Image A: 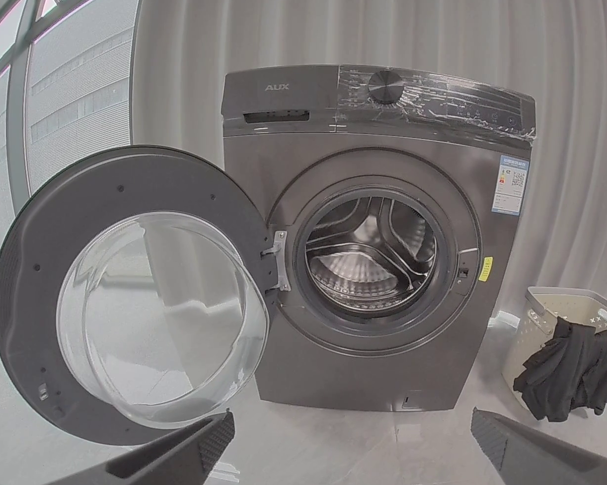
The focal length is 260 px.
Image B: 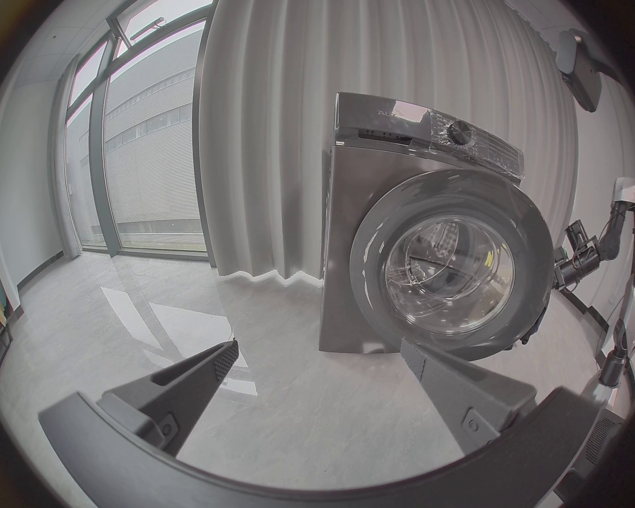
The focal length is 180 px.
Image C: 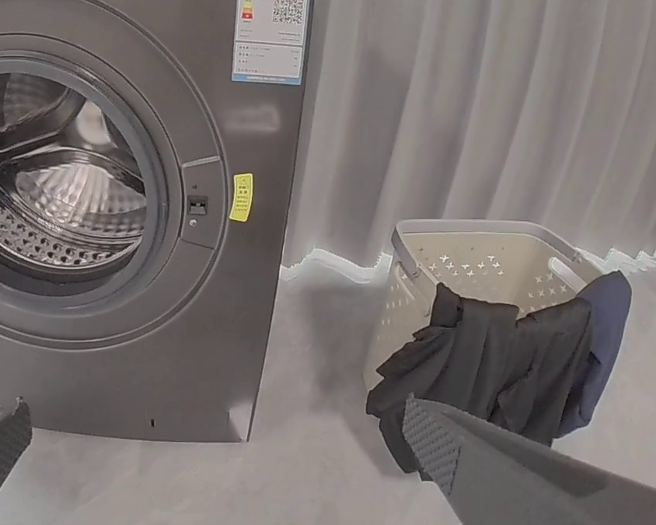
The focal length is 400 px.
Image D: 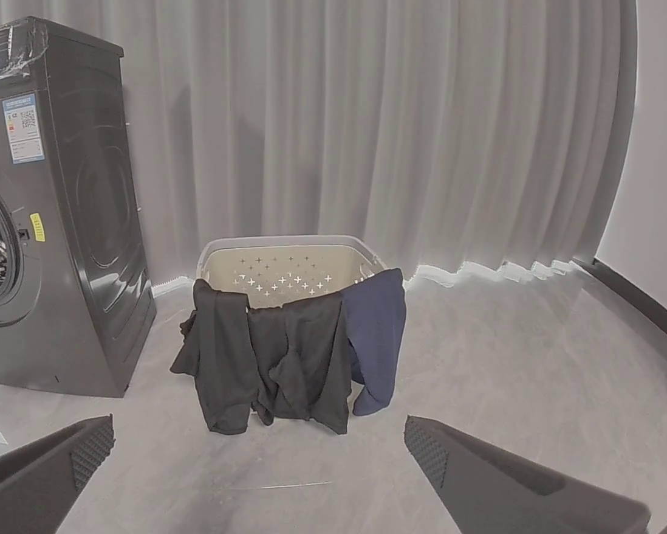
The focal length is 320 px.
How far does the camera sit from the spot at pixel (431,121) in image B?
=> 29.0 centimetres
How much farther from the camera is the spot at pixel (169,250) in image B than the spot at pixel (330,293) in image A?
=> 63.8 centimetres
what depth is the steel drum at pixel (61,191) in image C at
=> 61.4 centimetres
